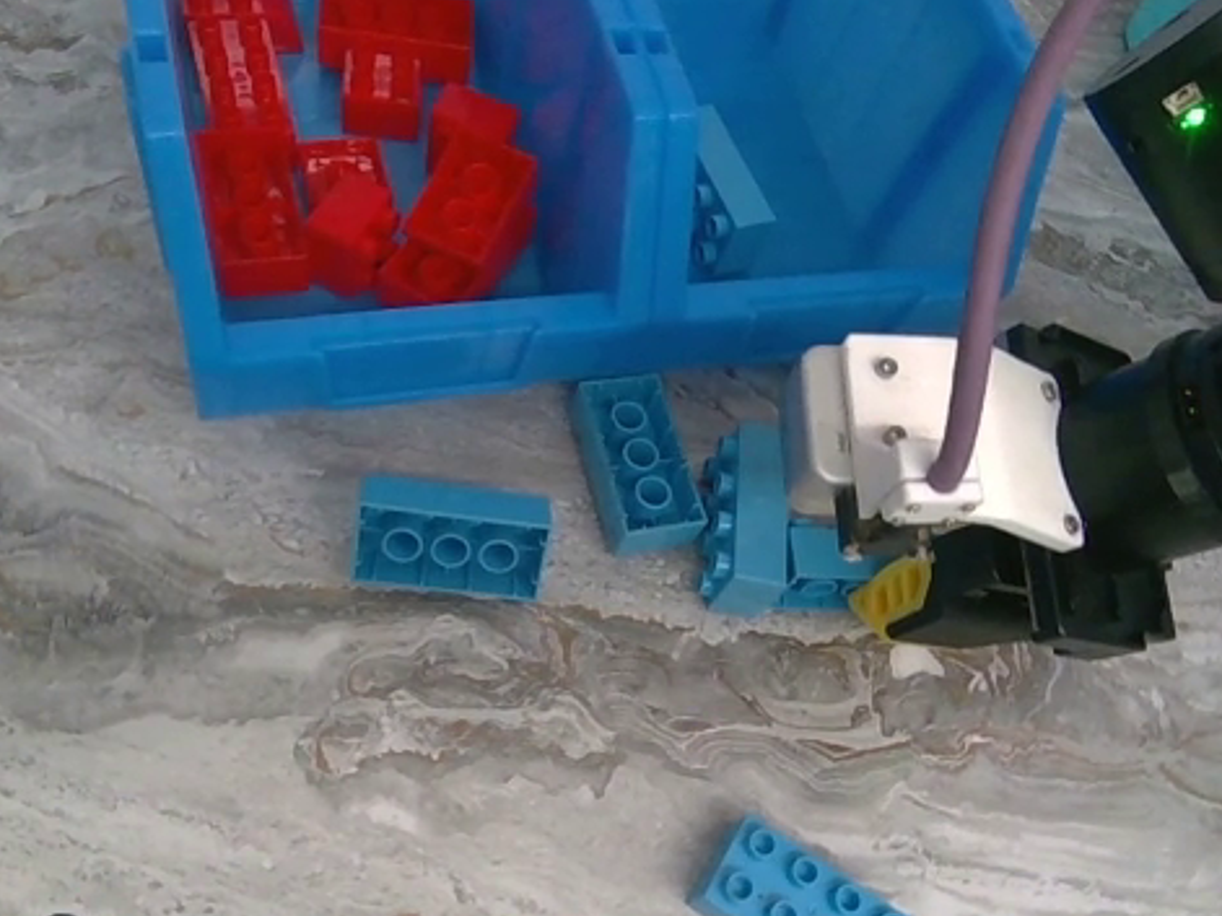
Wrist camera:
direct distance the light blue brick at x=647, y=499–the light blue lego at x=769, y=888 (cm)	14.1
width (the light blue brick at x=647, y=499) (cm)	3.6
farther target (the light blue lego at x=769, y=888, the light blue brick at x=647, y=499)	light blue brick
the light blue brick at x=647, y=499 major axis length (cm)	6.7
